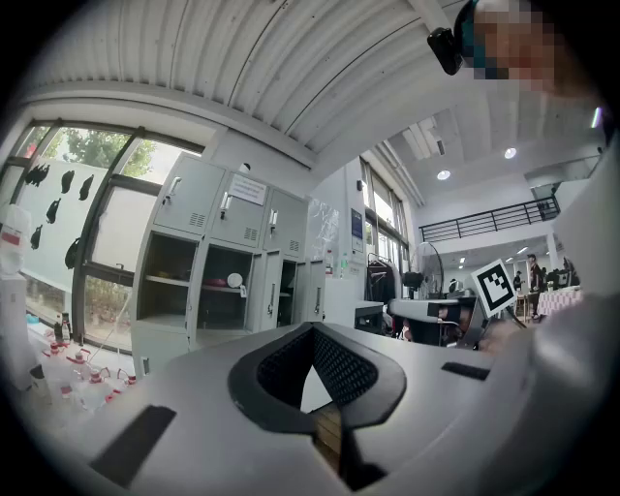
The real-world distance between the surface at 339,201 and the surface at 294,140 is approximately 3.4 ft.
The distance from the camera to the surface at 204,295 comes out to 2.9 ft.
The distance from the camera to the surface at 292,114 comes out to 4.2 ft.
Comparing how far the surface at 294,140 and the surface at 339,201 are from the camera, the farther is the surface at 339,201.
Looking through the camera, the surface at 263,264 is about 2.3 ft away.
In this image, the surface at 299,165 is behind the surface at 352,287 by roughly 1.8 ft.
